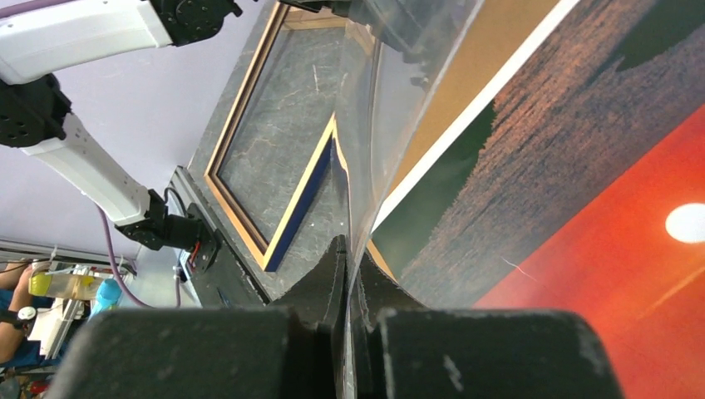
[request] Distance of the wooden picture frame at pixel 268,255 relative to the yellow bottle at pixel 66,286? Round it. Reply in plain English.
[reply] Somewhere around 91 cm.
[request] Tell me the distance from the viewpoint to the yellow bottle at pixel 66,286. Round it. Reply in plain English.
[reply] Roughly 104 cm.
